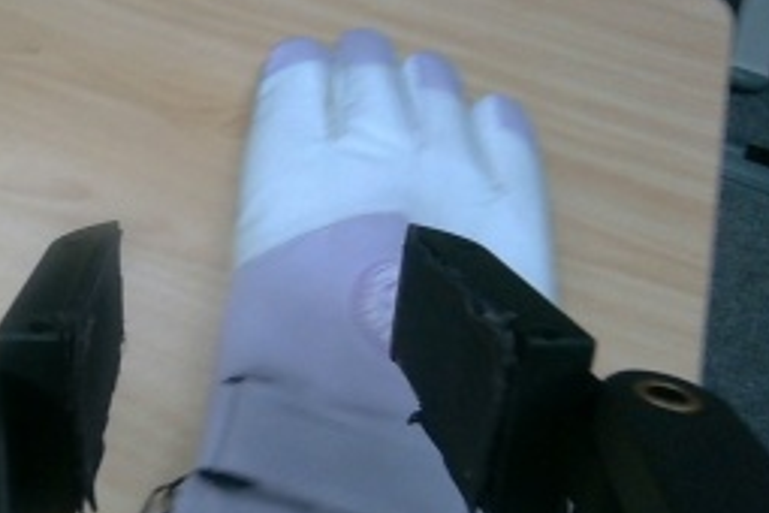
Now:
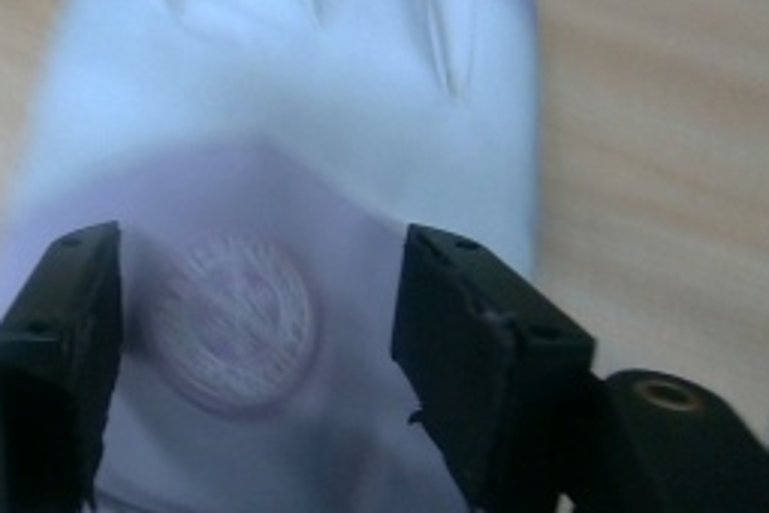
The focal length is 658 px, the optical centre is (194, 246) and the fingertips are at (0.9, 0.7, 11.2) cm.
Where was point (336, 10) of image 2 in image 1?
[425, 140]
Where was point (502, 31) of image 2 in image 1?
[517, 154]
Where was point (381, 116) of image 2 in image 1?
[459, 201]
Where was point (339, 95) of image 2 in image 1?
[435, 188]
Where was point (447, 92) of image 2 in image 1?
[495, 189]
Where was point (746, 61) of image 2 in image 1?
[662, 175]
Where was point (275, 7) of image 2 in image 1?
[395, 141]
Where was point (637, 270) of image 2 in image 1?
[613, 300]
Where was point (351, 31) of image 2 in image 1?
[436, 152]
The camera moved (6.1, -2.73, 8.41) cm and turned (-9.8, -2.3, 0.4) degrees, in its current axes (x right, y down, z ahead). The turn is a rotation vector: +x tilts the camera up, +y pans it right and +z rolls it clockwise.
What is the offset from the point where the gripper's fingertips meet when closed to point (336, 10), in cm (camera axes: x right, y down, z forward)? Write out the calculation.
Match in image 1: (425, 140)
Lens distortion: small
With the camera's turn undone = (425, 140) rotated by (9.8, 2.3, -0.4) degrees = (465, 16)
Parallax in x = 465 − 336 = 129 px
Pixels from centre = 465 − 194 = 271 px
Depth = (focal length × move right − pixels from centre × move ahead) ÷ parallax = (658 × 6.1 − 271 × 8.41) ÷ 129 = (4013.8 − 2279.11) ÷ 129 = 1734.69 ÷ 129 = 13.4 cm
Right of the camera = (x − centre x) × depth ÷ focal length = (336 − 194) × 13.4 ÷ 658 = 2.9 cm
Down from the camera = (y − centre y) × depth ÷ focal length = (10 − 246) × 13.4 ÷ 658 = -4.8 cm
From the fingertips = (right, down, depth) − fingertips = (2.9, -4.8, 13.4) − (0.9, 0.7, 11.2) = (2.0, -5.5, 2.2) cm
Between the fingers? no
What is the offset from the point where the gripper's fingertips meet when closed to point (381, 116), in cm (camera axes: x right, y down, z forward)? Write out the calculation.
Match in image 1: (459, 201)
Lens distortion: small
With the camera's turn undone = (459, 201) rotated by (9.8, 2.3, -0.4) degrees = (497, 82)
Parallax in x = 497 − 381 = 116 px
Pixels from centre = 497 − 194 = 303 px
Depth = (focal length × move right − pixels from centre × move ahead) ÷ parallax = (658 × 6.1 − 303 × 8.41) ÷ 116 = (4013.8 − 2548.23) ÷ 116 = 1465.57 ÷ 116 = 12.6 cm
Right of the camera = (x − centre x) × depth ÷ focal length = (381 − 194) × 12.6 ÷ 658 = 3.6 cm
Down from the camera = (y − centre y) × depth ÷ focal length = (116 − 246) × 12.6 ÷ 658 = -2.5 cm
From the fingertips = (right, down, depth) − fingertips = (3.6, -2.5, 12.6) − (0.9, 0.7, 11.2) = (2.7, -3.2, 1.4) cm
Between the fingers? no
